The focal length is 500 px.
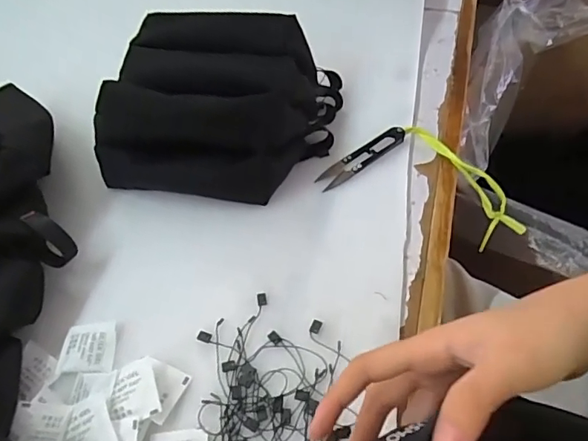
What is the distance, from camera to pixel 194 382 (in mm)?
365

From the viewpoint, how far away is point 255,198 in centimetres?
45.2

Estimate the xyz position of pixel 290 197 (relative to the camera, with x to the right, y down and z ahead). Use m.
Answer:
(-0.003, -0.021, 0.457)

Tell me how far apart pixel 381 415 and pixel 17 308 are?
10.91 inches

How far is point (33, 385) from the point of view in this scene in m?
0.366

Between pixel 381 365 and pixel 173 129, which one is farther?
pixel 173 129

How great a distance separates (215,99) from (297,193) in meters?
0.111

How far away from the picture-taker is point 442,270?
423 mm

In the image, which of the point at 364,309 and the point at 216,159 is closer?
the point at 364,309

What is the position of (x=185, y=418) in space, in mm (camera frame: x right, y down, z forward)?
(-75, 138, 349)

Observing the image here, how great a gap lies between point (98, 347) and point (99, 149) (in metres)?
0.177

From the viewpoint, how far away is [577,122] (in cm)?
107.9

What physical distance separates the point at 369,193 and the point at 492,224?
5.78 inches

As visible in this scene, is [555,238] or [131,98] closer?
[131,98]

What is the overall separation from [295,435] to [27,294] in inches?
9.06

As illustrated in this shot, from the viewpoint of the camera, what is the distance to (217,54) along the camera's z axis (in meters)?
0.459

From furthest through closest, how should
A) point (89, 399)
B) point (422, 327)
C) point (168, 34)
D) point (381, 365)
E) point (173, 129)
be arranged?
point (168, 34) → point (173, 129) → point (422, 327) → point (89, 399) → point (381, 365)

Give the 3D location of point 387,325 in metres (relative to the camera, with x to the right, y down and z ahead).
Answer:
(0.072, 0.081, 0.385)

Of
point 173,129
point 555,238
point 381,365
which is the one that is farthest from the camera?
point 555,238

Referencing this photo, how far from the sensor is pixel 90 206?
470 millimetres

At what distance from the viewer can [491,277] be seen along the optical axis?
68.6cm

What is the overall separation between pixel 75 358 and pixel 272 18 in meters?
0.339

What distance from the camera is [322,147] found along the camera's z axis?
1.575 feet
